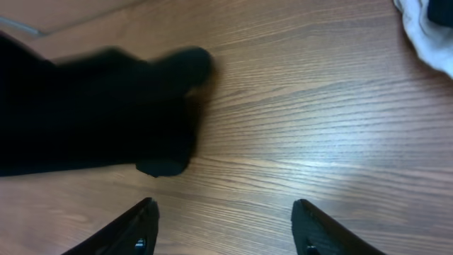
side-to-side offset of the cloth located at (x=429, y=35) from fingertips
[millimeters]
right by 233 millimeters
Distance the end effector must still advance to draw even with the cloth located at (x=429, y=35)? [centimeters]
20.9 centimeters
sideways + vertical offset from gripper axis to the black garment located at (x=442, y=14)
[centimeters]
right by 22.3 centimeters, then up by 7.8 centimeters
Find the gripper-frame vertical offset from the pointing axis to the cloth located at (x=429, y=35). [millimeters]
up by 57 millimeters
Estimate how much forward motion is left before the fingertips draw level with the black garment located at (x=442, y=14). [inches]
7.6 inches
